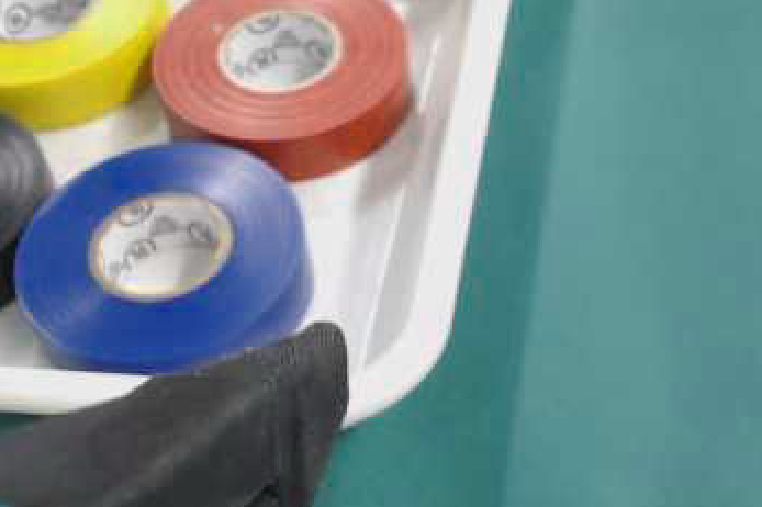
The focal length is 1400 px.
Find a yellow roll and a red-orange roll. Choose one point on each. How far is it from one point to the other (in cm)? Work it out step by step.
Yellow roll: pixel (40, 31), depth ≈ 42.9 cm
Red-orange roll: pixel (284, 64), depth ≈ 42.3 cm
Offset in the image plane ≈ 7.7 cm
Depth offset = 42.9 - 42.3 = 0.6 cm
Total distance = sqrt(offset in the image plane^2 + depth offset^2) = sqrt(7.7^2 + 0.6^2) = 7.7 cm
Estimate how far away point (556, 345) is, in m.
0.370
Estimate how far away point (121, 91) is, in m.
0.427
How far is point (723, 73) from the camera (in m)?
0.436
